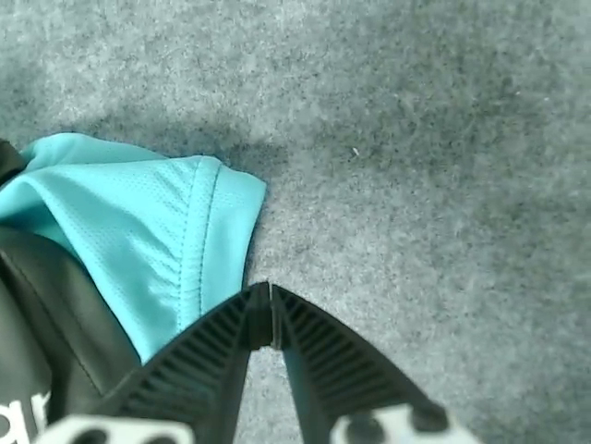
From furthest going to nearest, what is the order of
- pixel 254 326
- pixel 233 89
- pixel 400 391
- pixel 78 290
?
pixel 233 89
pixel 78 290
pixel 254 326
pixel 400 391

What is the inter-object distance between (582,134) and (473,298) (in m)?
0.077

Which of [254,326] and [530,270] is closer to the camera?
[254,326]

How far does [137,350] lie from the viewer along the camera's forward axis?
152 millimetres

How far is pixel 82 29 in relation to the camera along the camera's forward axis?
173mm

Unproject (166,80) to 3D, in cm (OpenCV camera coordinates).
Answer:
(-5.2, -5.9, 17.3)

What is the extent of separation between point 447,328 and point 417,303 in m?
0.017

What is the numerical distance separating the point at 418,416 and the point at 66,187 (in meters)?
0.123

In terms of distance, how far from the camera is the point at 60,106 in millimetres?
180

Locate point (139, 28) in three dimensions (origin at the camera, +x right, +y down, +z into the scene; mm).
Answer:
(-62, -79, 170)

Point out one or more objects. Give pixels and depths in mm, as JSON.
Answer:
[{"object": "black shirt", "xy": [36, 314], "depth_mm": 130}, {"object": "teal shirt", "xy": [147, 230], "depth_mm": 147}]

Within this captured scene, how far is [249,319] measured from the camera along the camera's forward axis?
0.117 m

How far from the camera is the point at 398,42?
0.532 ft

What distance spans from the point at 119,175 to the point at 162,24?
7.1cm

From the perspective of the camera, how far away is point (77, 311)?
14.0cm

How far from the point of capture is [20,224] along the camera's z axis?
0.472 ft

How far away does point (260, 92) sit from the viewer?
17.0 centimetres

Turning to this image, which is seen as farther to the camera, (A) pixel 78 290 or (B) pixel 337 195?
(B) pixel 337 195
